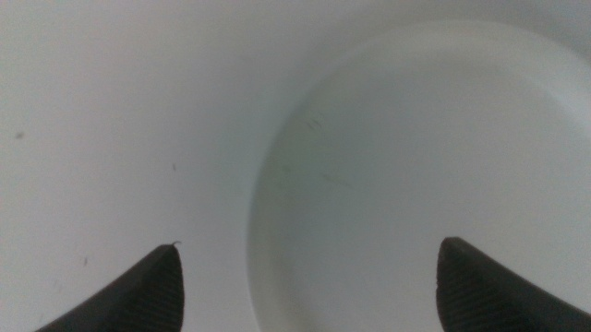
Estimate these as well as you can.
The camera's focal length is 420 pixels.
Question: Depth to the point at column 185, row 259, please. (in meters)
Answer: 0.201 meters

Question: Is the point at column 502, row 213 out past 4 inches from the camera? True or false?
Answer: true

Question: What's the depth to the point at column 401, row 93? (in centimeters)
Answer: 20.1 centimeters

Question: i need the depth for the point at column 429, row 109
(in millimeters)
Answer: 202 millimeters

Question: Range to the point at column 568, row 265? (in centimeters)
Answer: 21.0 centimeters

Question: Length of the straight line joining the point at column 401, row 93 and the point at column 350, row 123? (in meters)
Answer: 0.028 meters

